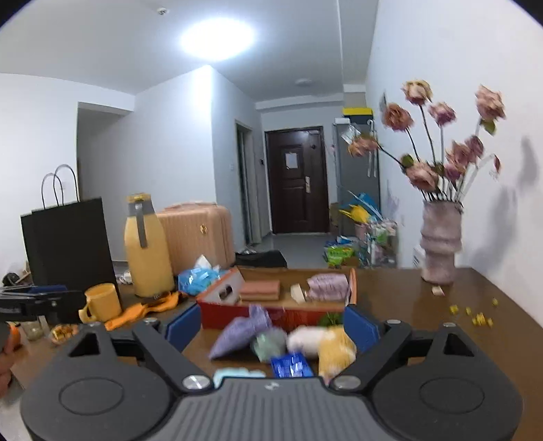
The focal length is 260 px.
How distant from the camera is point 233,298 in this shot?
629 millimetres

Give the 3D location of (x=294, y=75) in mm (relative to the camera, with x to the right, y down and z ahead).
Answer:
(345, -2227, 3470)

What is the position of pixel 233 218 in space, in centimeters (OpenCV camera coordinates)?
(-53.4, -3.2, 361.9)

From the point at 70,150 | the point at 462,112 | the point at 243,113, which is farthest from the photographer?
the point at 243,113

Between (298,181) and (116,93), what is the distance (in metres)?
3.638

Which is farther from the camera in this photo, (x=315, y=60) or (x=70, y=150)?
(x=315, y=60)

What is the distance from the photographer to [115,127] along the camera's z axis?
3.333 metres

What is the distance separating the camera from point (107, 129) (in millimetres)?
3375

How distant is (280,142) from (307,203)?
133.4cm

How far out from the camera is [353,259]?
2.497 metres

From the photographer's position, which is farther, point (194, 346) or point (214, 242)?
point (214, 242)

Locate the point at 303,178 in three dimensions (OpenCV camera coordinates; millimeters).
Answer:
(621, -830, 4977)

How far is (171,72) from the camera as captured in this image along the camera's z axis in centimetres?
285.2

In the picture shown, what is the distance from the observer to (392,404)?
4.0 centimetres

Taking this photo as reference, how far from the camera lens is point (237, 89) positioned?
149.35 inches

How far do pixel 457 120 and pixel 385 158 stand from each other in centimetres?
183.7

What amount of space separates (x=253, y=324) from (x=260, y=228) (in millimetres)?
4298

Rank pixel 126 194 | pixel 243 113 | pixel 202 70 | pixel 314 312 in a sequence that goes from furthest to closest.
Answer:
pixel 243 113
pixel 126 194
pixel 202 70
pixel 314 312

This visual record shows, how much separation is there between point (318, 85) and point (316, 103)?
620mm

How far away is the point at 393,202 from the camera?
7.358 feet

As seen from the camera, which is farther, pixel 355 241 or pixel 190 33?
pixel 355 241

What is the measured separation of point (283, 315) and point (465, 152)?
556 mm

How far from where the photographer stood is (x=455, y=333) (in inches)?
2.68
